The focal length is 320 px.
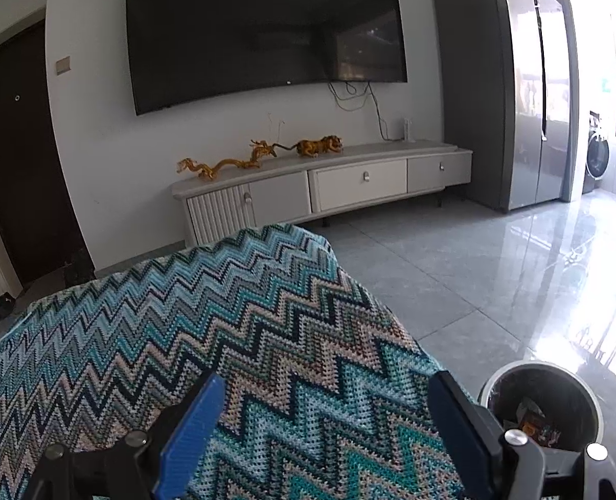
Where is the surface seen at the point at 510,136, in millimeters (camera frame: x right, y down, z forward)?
(1237, -760, 1580)

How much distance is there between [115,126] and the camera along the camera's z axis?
4.289 ft

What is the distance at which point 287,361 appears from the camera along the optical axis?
0.279m

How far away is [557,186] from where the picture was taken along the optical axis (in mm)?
1963

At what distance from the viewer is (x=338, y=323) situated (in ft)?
1.052

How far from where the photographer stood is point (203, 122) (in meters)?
1.477

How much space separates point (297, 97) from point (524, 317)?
1.553m

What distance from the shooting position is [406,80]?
1780 mm

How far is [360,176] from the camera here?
5.462ft

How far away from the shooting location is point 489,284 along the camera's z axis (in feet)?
3.762

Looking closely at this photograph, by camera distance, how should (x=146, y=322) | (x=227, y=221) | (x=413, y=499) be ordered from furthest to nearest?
(x=227, y=221) > (x=146, y=322) > (x=413, y=499)

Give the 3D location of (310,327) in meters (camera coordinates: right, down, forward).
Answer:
(0.002, 0.080, 0.321)

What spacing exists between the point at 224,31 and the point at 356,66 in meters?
0.787

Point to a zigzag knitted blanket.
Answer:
[228,380]

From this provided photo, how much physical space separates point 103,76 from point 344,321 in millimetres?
1706

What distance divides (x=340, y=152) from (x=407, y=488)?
5.579ft

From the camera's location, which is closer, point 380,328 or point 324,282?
point 380,328

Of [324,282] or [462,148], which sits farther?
[462,148]
